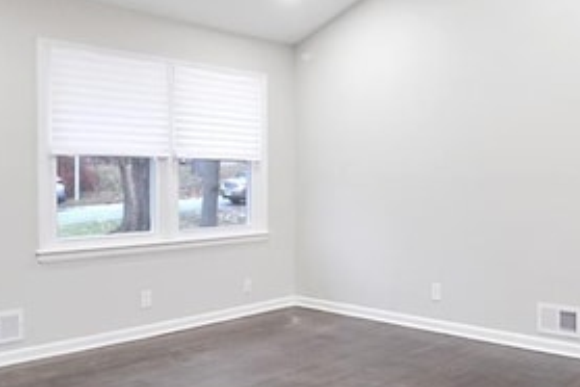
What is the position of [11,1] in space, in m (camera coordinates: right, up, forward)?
(-1.87, 1.30, 4.45)

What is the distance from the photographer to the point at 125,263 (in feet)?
16.5

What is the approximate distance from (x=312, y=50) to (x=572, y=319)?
3318mm

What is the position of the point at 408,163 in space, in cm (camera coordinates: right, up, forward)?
(99, 25, 531)

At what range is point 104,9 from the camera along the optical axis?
16.2 ft

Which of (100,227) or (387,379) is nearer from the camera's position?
(387,379)

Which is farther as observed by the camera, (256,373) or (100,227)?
(100,227)

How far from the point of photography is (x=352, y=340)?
4.90 m

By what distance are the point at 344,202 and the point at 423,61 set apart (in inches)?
57.1

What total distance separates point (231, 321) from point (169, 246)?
34.6 inches

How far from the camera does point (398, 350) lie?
4.59m

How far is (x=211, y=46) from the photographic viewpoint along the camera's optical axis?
5638mm

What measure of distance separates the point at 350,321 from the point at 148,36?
288 cm

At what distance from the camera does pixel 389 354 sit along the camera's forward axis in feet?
14.7

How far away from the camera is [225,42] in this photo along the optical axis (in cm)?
576

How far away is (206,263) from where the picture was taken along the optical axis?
5588 mm

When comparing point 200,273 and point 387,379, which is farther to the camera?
point 200,273

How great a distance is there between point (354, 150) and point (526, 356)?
90.3 inches

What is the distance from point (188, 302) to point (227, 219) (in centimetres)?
88

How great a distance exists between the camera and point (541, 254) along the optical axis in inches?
177

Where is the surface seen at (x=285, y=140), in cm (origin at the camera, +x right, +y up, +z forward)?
(-3, 51, 627)

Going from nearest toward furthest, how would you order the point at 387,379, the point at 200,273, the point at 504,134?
1. the point at 387,379
2. the point at 504,134
3. the point at 200,273

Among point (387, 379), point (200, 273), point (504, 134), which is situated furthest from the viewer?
point (200, 273)
